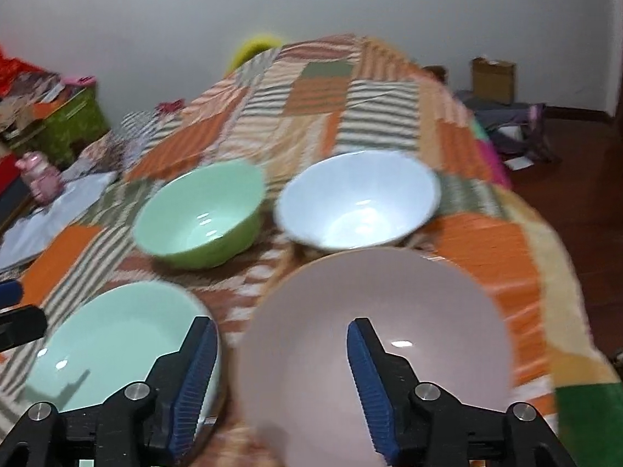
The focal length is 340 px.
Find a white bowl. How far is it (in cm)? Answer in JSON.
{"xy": [363, 199], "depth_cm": 34.2}
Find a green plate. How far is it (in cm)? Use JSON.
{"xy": [110, 345], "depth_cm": 26.5}
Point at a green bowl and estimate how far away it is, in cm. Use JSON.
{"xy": [205, 216], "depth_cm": 38.4}
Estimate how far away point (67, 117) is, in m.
1.422
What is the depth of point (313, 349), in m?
0.220
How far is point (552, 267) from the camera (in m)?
0.230
